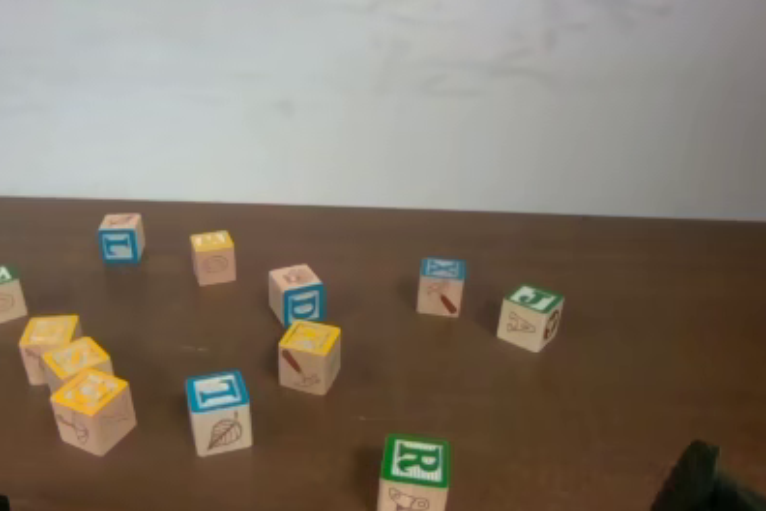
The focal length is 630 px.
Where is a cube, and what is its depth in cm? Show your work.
Pixel: (412, 496)
Opposite edges: (382, 479), (447, 487)
Apparent size = √((447 − 382)² + (487 − 479)²) = 65 px
Real size ≈ 2.9 cm
Depth = focal length × real size ÷ apparent size = 630 × 2.9 ÷ 65 = 28.1 cm
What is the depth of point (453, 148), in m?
0.591
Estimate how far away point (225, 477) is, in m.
0.323
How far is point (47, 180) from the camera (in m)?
0.651
